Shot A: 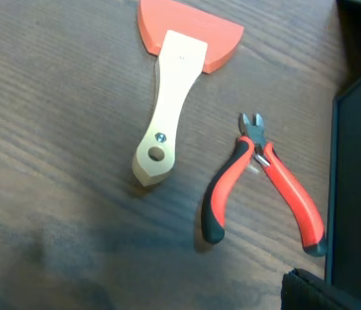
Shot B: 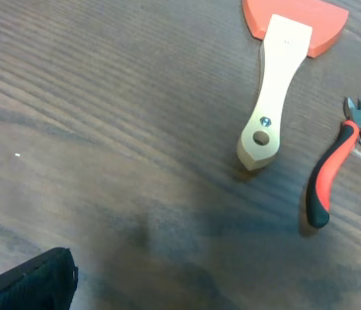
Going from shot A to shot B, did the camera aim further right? no
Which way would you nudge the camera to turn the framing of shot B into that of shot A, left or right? right
